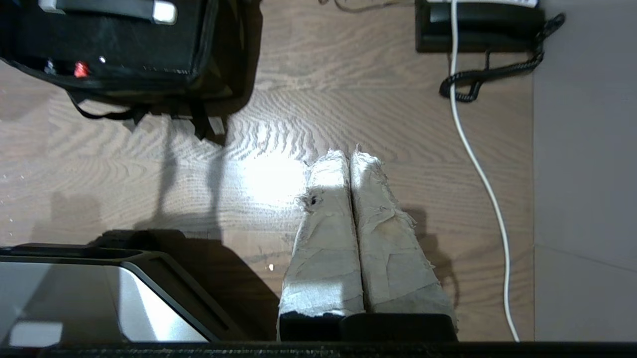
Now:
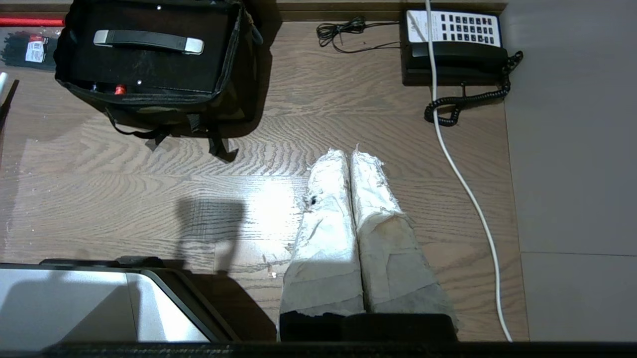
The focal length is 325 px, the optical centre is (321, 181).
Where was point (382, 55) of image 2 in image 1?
[393, 15]
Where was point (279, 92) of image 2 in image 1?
[272, 62]
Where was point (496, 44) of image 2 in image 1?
[531, 2]
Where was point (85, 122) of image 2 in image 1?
[52, 98]
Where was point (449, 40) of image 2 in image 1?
[475, 1]
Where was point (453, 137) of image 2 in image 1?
[471, 116]
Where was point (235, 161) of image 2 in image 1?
[224, 143]
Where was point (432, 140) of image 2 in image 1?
[446, 120]
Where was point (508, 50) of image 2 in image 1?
[547, 12]
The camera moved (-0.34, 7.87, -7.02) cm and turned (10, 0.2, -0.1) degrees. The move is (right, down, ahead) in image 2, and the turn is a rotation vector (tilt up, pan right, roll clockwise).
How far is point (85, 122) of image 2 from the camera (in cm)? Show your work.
Same point in image 1: (52, 98)
Lens distortion: small
Corrected for the turn = (52, 98) rotated by (-10, -0.2, 0.1) degrees = (58, 156)
Shift in y = 156 − 122 = 34 px
Pixels from centre = 156 − 181 = -25 px
Depth = (focal length × move down − pixels from centre × move ahead) / shift = (325 × 7.87 − (-25) × (-7.02)) / 34 = (2557.75 − 175.5) / 34 = 2382.25 / 34 = 70.1 cm
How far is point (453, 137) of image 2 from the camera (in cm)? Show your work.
Same point in image 1: (471, 116)
Lens distortion: small
Corrected for the turn = (471, 116) rotated by (-10, -0.2, 0.1) degrees = (467, 174)
Shift in y = 174 − 137 = 37 px
Pixels from centre = 174 − 181 = -7 px
Depth = (focal length × move down − pixels from centre × move ahead) / shift = (325 × 7.87 − (-7) × (-7.02)) / 37 = (2557.75 − 49.14) / 37 = 2508.61 / 37 = 67.8 cm
